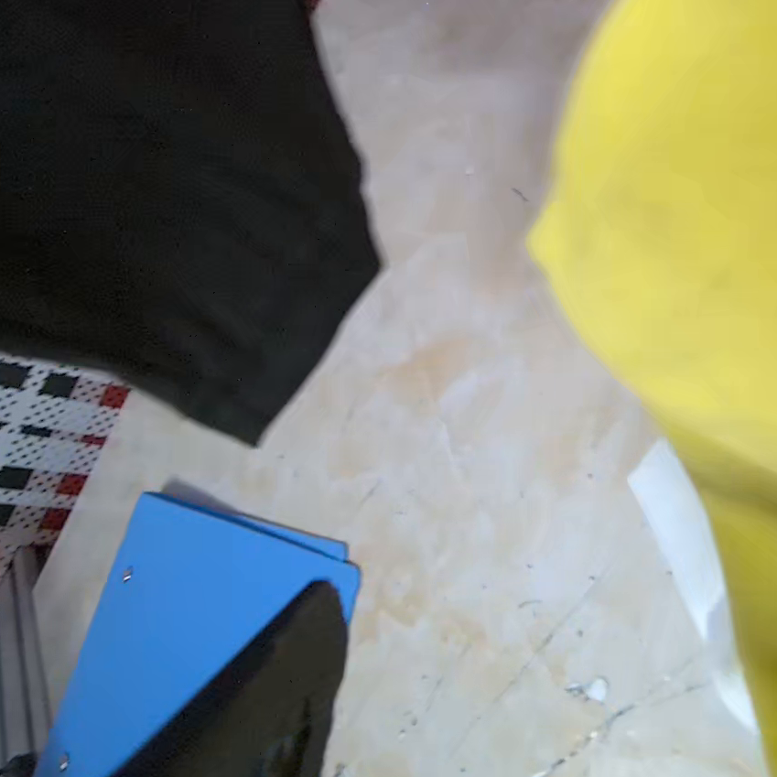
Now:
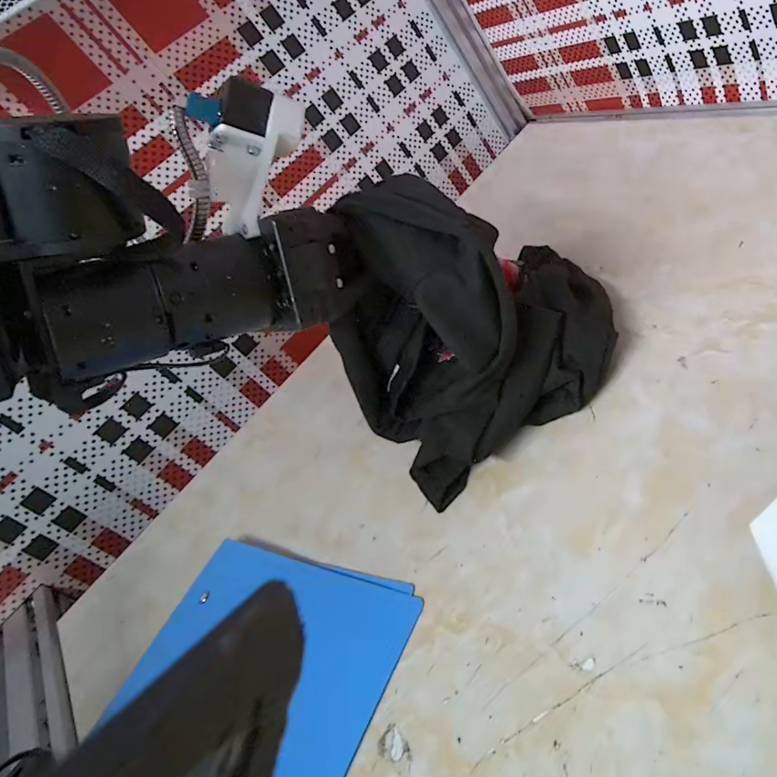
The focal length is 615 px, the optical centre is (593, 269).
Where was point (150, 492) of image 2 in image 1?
[100, 424]
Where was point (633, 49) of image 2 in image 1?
out of view
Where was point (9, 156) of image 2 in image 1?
moved
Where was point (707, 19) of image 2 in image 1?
out of view
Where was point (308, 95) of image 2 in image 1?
out of view
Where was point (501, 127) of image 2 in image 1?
out of view
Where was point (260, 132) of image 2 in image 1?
out of view
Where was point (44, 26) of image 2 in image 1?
out of view
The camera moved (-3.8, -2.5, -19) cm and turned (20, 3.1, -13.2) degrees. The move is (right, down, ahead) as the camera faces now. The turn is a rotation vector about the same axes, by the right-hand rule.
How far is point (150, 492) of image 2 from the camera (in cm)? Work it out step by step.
In image 1: (100, 424)
Lens distortion: small, but non-square pixels can throw off triangulation
Depth ~ 66.9 cm
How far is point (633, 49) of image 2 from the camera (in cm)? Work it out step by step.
In image 1: out of view, so can't triangulate
Depth ~ 73.4 cm
